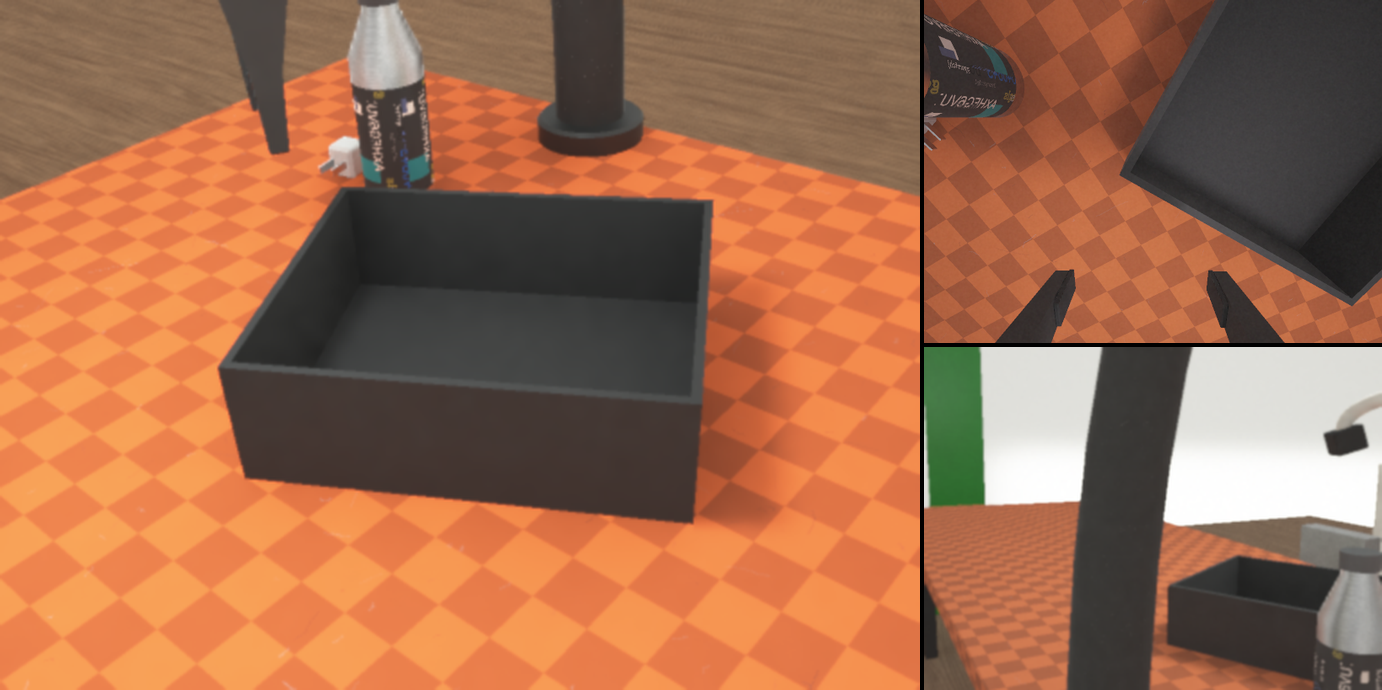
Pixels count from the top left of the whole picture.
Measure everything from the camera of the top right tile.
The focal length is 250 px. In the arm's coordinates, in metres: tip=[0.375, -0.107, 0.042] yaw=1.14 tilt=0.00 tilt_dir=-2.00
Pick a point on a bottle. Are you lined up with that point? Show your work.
Bottle: at (936, 68)
Spot straight below the gripper: (1142, 199)
Offset right in the picture ≈ -0.101 m
Offset up in the picture ≈ 0.097 m
Picture right, in the arm's axes = (cos(yaw), sin(yaw)) = (cos(1.14), sin(1.14)) = (0.418, 0.909)
Picture up, in the arm's axes = (-sin(yaw), cos(yaw)) = (-0.909, 0.418)
Move = offset right × picture right + offset up × picture up = -0.101 × (0.418, 0.909) + 0.097 × (-0.909, 0.418) = (-0.130, -0.051) m
Goal = tip + move = (0.375, -0.107) + (-0.130, -0.051) = (0.245, -0.158) m
Length of the move = √((-0.130)² + (-0.051)²) = 0.140 m
Lined up (within 0.02 m)? 0.140 ≥ 0.02, so no
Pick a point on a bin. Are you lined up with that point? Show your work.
Bin: at (1293, 135)
Spot straight below the gripper: (1142, 199)
Offset right in the picture ≈ 0.132 m
Offset up in the picture ≈ 0.062 m
Picture right, in the arm's axes = (cos(yaw), sin(yaw)) = (cos(1.14), sin(1.14)) = (0.418, 0.909)
Picture up, in the arm's axes = (-sin(yaw), cos(yaw)) = (-0.909, 0.418)
Move = offset right × picture right + offset up × picture up = 0.132 × (0.418, 0.909) + 0.062 × (-0.909, 0.418) = (-0.001, 0.146) m
Goal = tip + move = (0.375, -0.107) + (-0.001, 0.146) = (0.374, 0.039) m
Length of the move = √((-0.001)² + 0.146²) = 0.146 m
Lined up (within 0.02 m)? 0.146 ≥ 0.02, so no
